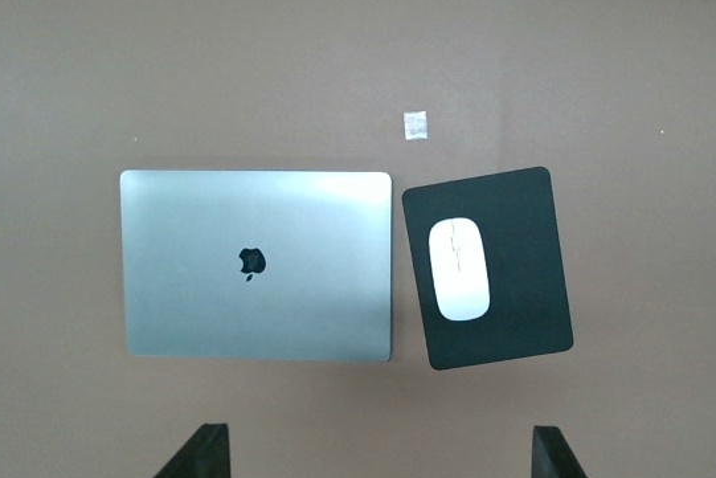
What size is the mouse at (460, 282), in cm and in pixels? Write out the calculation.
Real size: about 11.1 cm
Edges: (452, 219), (466, 319)
Size in the image = sqrt((466 - 452)^2 + (319 - 219)^2) = 101 px
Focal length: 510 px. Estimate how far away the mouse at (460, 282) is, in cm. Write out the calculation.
Distance = focal length * real size / size in the image = 510 * 11.1 / 101 = 56.0 cm
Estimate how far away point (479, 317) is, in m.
0.569
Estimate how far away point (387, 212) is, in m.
0.554
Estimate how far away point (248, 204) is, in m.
0.560
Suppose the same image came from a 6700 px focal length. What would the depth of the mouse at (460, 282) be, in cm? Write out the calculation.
Distance = focal length * real size / size in the image = 6700 * 11.1 / 101 = 736.3 cm
